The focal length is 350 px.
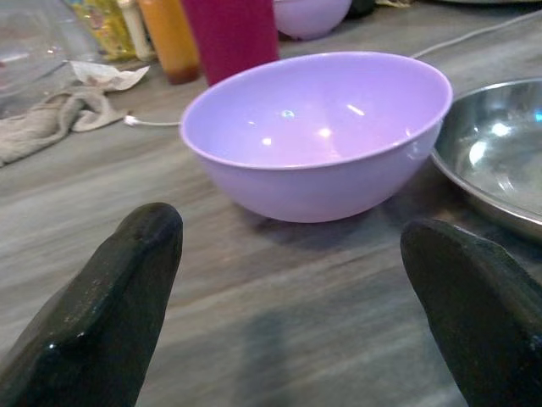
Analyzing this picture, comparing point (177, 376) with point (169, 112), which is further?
point (169, 112)

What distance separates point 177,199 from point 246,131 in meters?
0.062

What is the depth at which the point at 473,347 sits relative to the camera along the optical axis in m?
0.070

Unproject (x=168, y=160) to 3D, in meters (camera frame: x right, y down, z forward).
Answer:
(-0.080, -0.032, 0.263)

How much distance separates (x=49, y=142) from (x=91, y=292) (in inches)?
13.22

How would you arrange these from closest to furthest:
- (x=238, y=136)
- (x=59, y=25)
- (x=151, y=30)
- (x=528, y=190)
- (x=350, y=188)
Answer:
(x=350, y=188), (x=528, y=190), (x=238, y=136), (x=151, y=30), (x=59, y=25)

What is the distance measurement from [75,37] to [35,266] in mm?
488

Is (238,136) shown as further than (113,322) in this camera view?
Yes

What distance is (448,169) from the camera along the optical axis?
0.510 feet

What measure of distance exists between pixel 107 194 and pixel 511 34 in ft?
1.314

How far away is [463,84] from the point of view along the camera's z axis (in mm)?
276

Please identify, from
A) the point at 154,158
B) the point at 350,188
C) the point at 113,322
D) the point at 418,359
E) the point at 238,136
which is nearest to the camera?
the point at 113,322

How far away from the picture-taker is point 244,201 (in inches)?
6.57

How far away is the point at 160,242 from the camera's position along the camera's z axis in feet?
0.262

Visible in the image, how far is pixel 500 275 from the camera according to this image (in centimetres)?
6.6

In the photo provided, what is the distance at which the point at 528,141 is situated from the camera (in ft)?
0.622

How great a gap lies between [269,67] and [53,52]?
0.472 metres

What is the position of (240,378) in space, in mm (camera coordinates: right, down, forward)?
(-12, 63, 124)

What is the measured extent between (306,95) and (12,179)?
25.5 centimetres

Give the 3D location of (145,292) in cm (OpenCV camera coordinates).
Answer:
(-2.7, 1.9, 7.2)

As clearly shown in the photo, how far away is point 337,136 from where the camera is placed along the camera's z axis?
0.223 meters

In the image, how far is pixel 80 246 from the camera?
0.659ft

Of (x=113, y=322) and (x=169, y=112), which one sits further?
(x=169, y=112)
